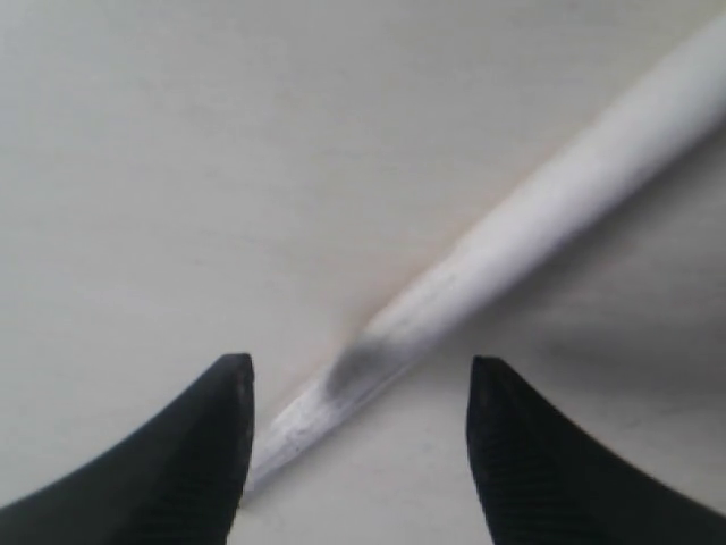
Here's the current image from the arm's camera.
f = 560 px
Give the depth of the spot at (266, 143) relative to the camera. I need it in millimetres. That's 112 mm.
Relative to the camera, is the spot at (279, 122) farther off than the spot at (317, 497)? No
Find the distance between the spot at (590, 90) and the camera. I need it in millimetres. Roughly 97 mm from the viewpoint.
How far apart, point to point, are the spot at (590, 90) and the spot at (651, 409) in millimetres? It's about 82 mm.
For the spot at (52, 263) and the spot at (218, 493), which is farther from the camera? The farther one is the spot at (52, 263).
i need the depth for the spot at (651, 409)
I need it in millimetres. 135 mm, roughly.
